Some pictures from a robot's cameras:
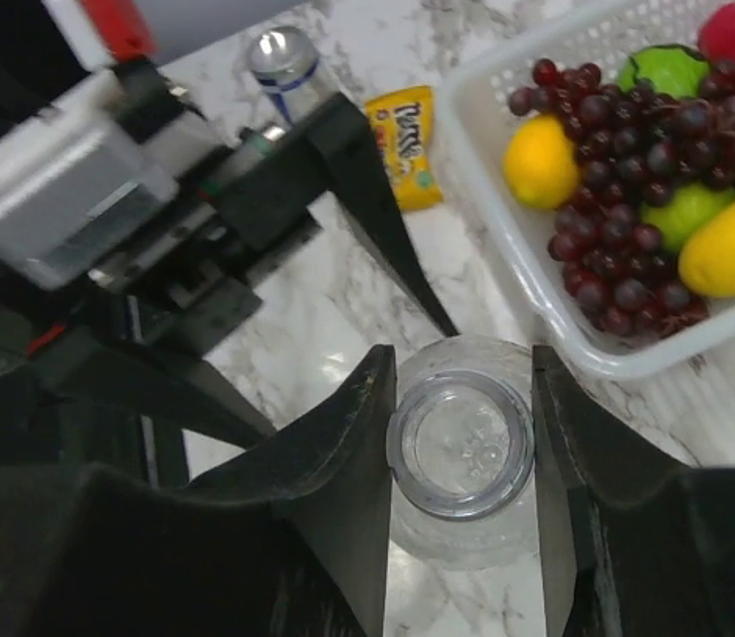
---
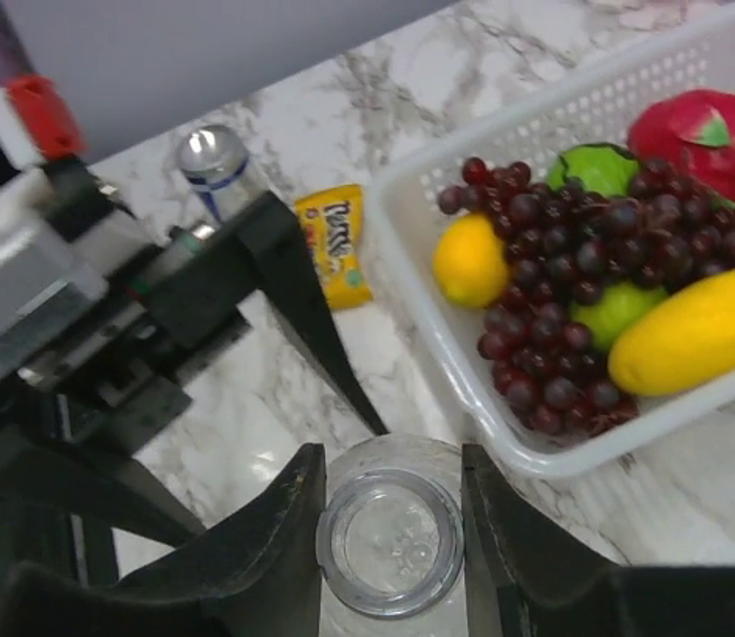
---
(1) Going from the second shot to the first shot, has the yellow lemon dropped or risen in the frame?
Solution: risen
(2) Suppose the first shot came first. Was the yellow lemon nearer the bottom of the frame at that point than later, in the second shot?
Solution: no
